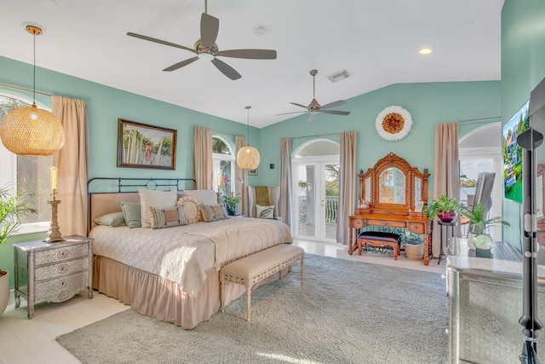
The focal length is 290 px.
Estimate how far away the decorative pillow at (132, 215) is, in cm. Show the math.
Edges: (130, 202), (130, 228)
Actual span ≈ 34.0 cm
Span in pixels = 228 - 202 = 26 px
Depth = focal length * actual span / span in pixels = 290 * 34.0 / 26 = 379.2 cm
